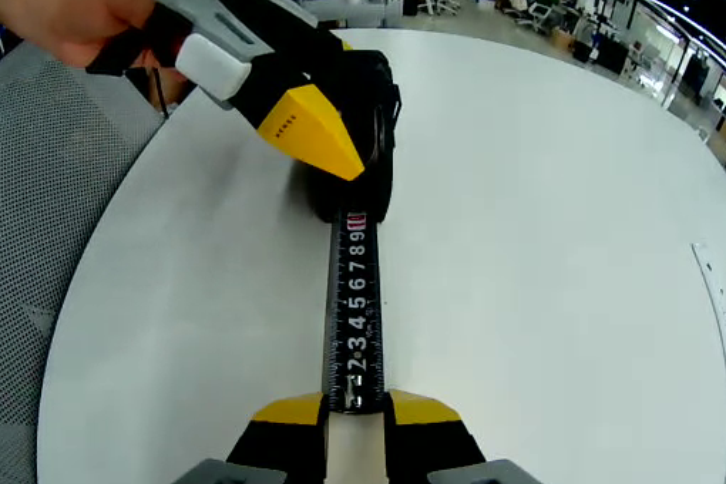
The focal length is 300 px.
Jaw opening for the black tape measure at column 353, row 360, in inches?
0.9 inches

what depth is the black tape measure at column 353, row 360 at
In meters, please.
0.120 meters

